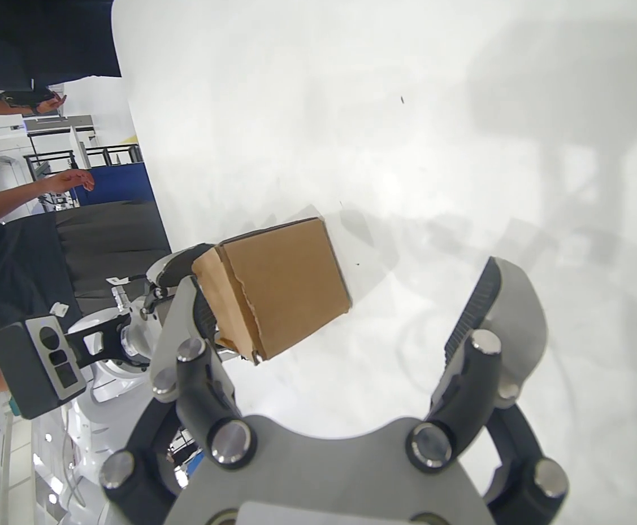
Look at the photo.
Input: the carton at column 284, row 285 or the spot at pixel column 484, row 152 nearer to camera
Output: spot at pixel column 484, row 152
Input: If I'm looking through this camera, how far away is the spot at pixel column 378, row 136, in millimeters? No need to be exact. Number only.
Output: 156
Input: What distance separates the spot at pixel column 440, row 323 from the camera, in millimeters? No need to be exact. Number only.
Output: 167
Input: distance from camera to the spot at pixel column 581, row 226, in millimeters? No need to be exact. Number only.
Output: 103
